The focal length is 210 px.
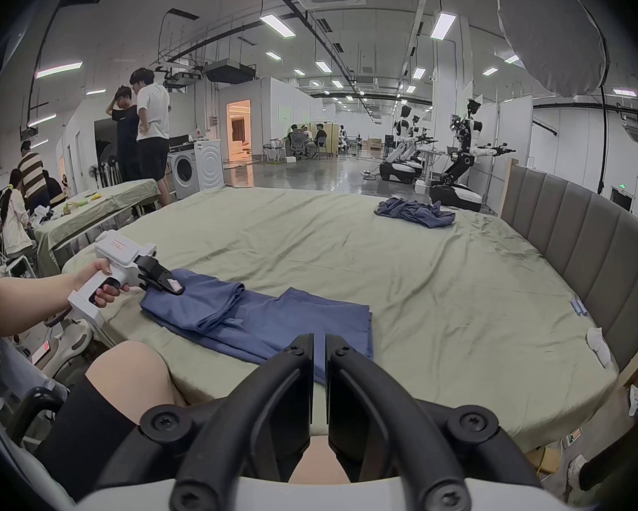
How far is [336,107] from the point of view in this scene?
21.930 feet

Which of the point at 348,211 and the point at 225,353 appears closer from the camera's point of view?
the point at 225,353

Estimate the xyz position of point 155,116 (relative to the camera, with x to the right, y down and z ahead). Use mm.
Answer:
(-1461, -1223, 1242)

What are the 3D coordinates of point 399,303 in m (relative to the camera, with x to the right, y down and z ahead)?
(0.169, 0.101, 0.419)

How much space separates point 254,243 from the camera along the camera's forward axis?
0.631 metres

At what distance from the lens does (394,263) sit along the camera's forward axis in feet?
1.828

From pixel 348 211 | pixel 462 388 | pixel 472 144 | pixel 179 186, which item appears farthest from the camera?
pixel 179 186

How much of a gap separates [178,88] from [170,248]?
8.638 m

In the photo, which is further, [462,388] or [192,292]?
[192,292]

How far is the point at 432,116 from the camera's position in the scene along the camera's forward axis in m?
4.631

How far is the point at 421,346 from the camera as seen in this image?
32.5 centimetres

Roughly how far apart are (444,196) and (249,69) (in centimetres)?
756.0

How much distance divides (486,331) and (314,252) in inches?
18.64

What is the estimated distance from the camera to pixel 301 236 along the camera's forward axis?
2.219 feet

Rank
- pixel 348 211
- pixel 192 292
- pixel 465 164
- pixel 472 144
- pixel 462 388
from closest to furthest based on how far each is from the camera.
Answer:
pixel 462 388 < pixel 192 292 < pixel 348 211 < pixel 472 144 < pixel 465 164

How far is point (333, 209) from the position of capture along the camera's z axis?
92.6 centimetres

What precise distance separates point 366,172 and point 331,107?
14.460ft

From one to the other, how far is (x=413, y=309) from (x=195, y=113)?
29.684 feet

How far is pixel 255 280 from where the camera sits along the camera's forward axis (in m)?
0.476

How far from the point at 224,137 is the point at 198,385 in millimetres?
8689

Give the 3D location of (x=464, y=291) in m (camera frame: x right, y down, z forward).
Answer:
(0.362, 0.093, 0.445)

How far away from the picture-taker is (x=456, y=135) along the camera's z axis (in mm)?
2151

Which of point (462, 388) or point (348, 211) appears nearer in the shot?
point (462, 388)
